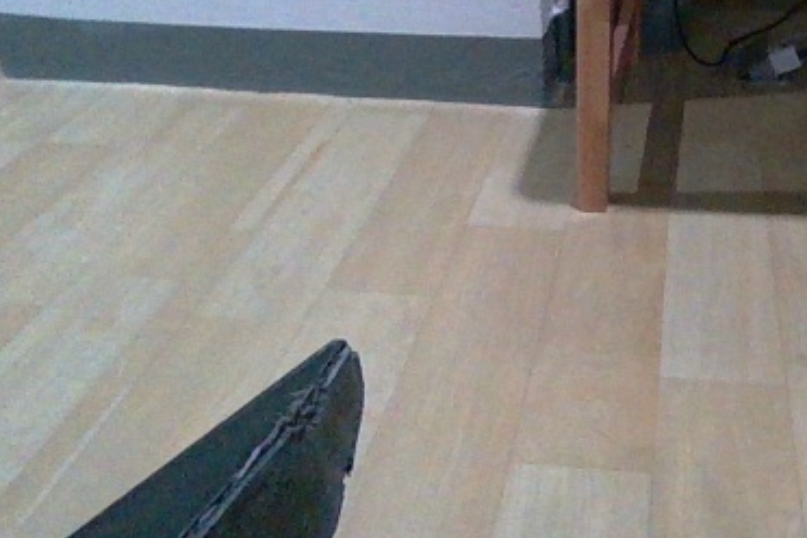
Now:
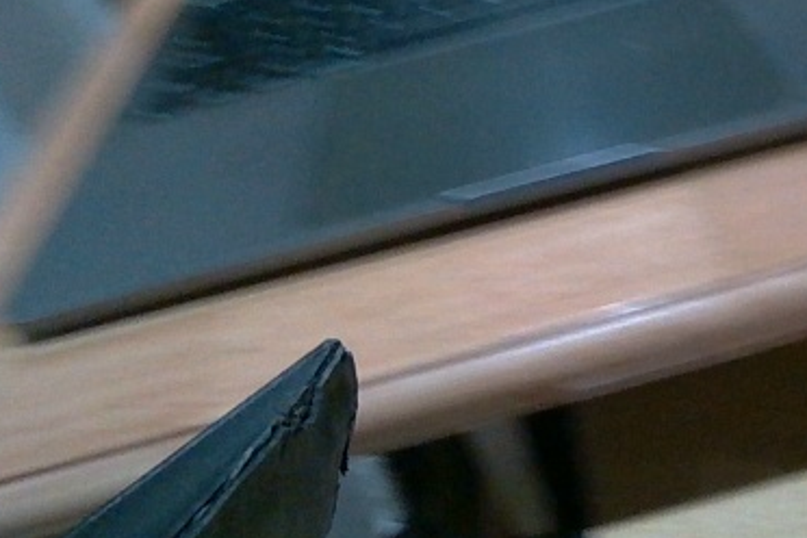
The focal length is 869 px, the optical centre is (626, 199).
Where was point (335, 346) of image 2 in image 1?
on the gripper
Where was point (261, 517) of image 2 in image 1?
on the gripper
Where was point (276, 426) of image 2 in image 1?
on the gripper
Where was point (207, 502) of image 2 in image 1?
on the gripper
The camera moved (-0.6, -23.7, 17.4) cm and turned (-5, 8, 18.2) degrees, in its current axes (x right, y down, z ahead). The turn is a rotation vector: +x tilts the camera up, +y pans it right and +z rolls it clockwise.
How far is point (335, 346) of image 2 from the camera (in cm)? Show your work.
Same point in image 1: it moves with the camera, so can't triangulate
Depth ≈ 9.6 cm
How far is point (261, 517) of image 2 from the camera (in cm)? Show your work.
Same point in image 1: it moves with the camera, so can't triangulate
Depth ≈ 7.8 cm
